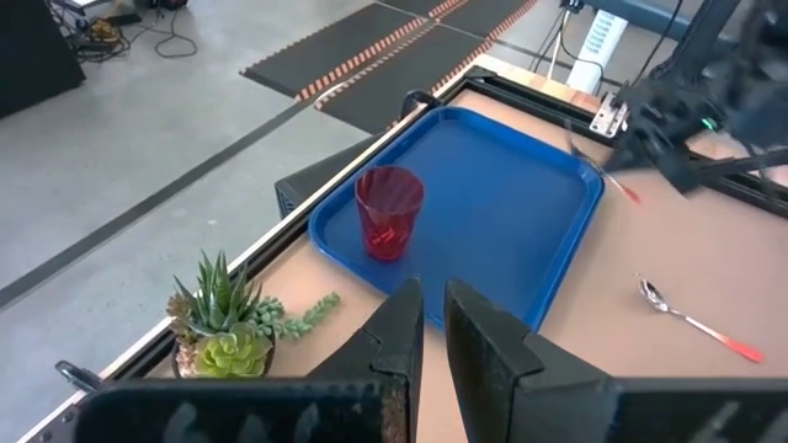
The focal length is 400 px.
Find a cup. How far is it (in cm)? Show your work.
Pixel: (389, 190)
Endpoints: (385, 167), (401, 256)
Size in pixels = √((401 - 385)² + (256 - 167)²) = 90 px
Real size ≈ 13.3 cm
Depth = focal length × real size / size in pixels = 400 × 13.3 / 90 = 59.1 cm
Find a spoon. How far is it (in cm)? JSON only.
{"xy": [649, 293], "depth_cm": 58.0}
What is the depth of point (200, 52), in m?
2.825
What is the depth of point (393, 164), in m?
0.742
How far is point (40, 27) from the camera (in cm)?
215.7
